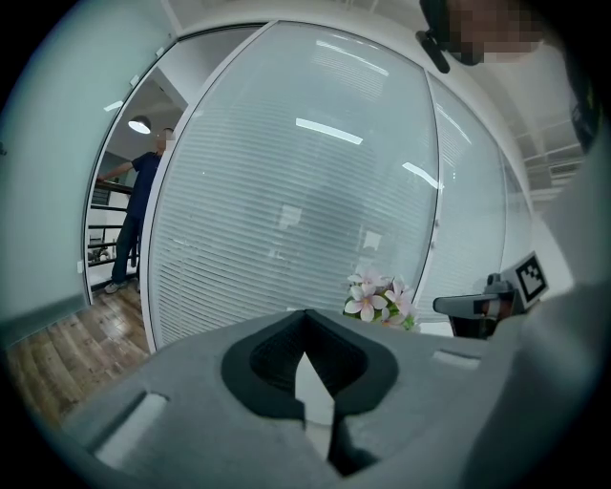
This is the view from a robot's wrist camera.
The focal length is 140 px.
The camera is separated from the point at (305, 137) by 17.1 in.
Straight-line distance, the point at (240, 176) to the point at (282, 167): 5.6 in.
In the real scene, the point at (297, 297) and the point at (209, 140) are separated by 25.4 in, point to point.
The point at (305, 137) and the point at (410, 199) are 18.2 in apart.
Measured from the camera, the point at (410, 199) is 19.0 in away.
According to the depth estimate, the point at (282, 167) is 17.2 in from the camera.
